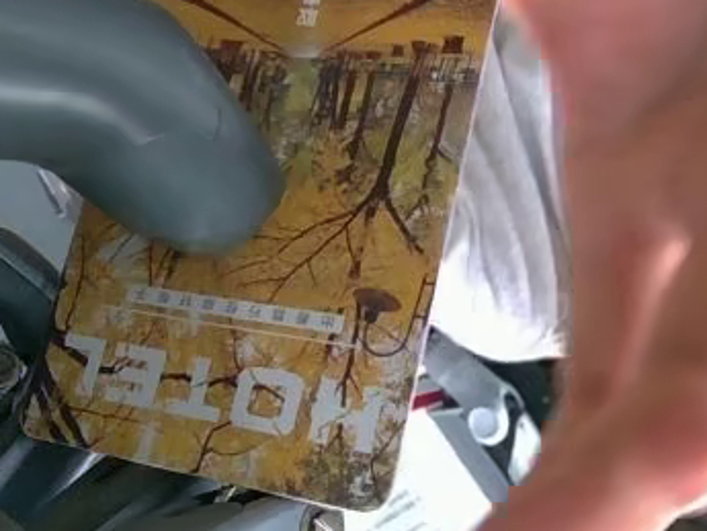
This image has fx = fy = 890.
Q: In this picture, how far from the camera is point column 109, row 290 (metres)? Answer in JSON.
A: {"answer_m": 0.127}
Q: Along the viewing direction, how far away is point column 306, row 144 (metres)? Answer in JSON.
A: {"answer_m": 0.123}
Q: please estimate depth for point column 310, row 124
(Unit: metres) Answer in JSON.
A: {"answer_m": 0.123}
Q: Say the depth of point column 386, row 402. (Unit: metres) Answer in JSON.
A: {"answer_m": 0.115}
